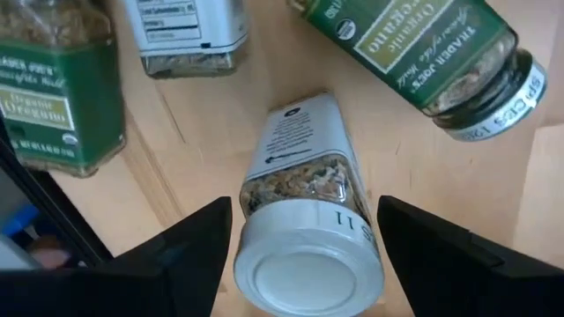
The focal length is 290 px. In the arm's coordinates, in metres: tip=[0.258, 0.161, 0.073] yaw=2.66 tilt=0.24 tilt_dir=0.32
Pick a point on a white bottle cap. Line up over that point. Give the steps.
White bottle cap: at (310, 273)
Where the gripper would land: (307, 207)
Offset right in the image ≈ 0.004 m
Offset up in the image ≈ 0.002 m
Image right, in the arm's axes = (cos(yaw), sin(yaw)) = (cos(2.66), sin(2.66)) = (-0.886, 0.463)
Image up, in the arm's axes = (-sin(yaw), cos(yaw)) = (-0.463, -0.886)
Move = offset right × image right + offset up × image up = 0.004 × (-0.886, 0.463) + 0.002 × (-0.463, -0.886) = (-0.004, 0.000) m
Target = tip + move = (0.258, 0.161) + (-0.004, 0.000) = (0.254, 0.161) m
Length of the move = √((-0.004)² + 0.000²) = 0.004 m
Lined up to begin with (within 0.02 m)? 0.004 < 0.02, so yes
